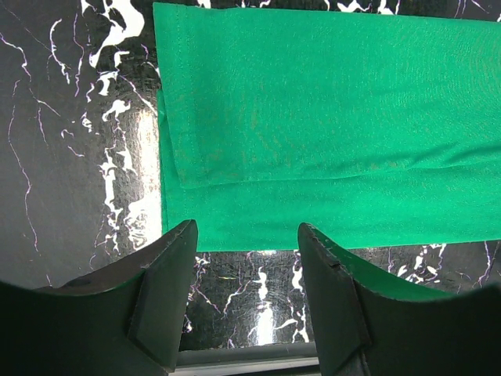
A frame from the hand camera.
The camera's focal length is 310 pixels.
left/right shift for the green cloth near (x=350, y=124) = Right by 80 mm
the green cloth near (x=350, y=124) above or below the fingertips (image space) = Above
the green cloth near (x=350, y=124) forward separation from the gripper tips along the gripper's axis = 118 mm
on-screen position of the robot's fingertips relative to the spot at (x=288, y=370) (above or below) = Above
